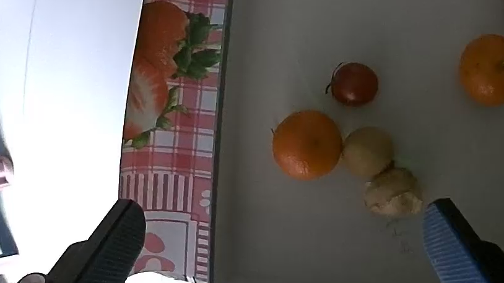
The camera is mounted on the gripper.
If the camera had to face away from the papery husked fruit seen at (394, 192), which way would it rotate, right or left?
left
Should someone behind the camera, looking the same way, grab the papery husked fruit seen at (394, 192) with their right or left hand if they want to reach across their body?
left
